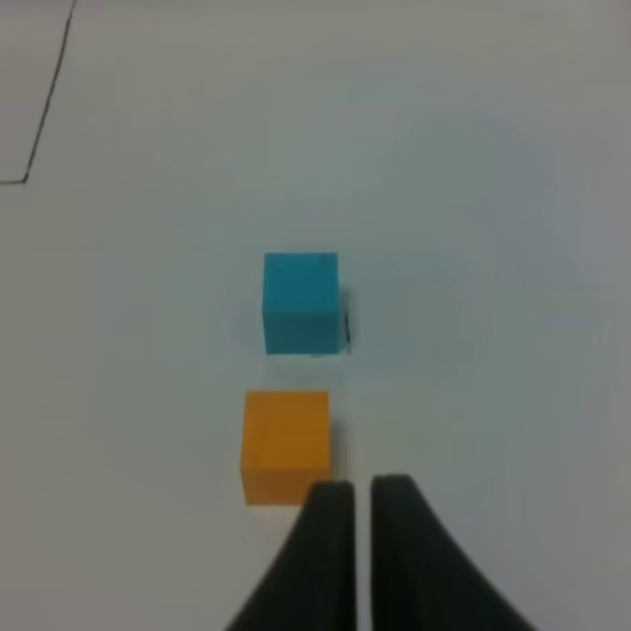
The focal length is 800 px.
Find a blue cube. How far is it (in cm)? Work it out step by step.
Location: (301, 296)
Edges: (301, 254), (301, 354)
Size in the image = 354 - 254 = 100 px
True size: about 5.5 cm
Distance from the camera = focal length * true size / size in the image = 800 * 5.5 / 100 = 44.0 cm
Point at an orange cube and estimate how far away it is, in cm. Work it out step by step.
Location: (287, 423)
Edges: (285, 392), (285, 504)
Size in the image = 504 - 392 = 112 px
True size: about 5.3 cm
Distance from the camera = focal length * true size / size in the image = 800 * 5.3 / 112 = 37.9 cm
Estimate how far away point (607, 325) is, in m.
0.46
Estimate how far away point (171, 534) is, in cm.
37.8
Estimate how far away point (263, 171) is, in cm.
53.6
